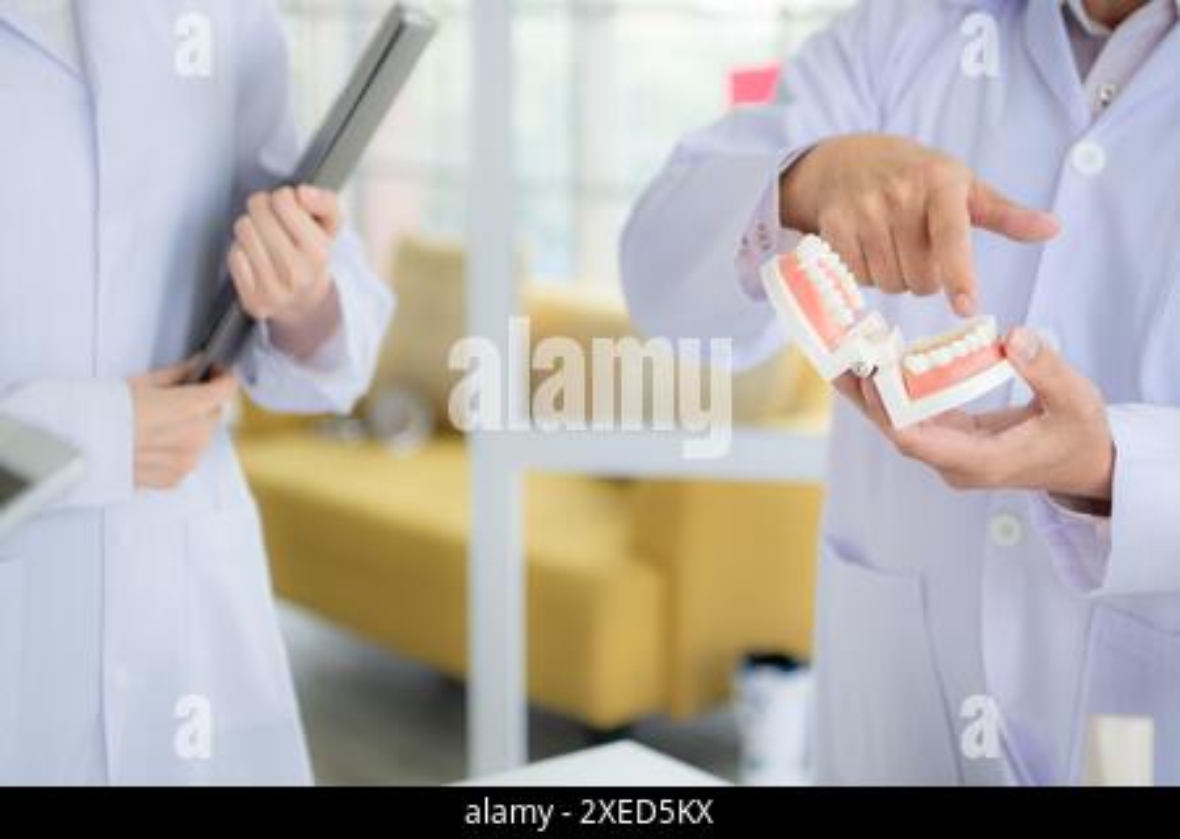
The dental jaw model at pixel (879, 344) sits 1.41 meters from the camera.
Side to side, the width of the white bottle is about 0.07 meters.
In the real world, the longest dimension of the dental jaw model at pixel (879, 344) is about 0.14 meters.
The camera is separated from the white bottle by 2.60 meters.
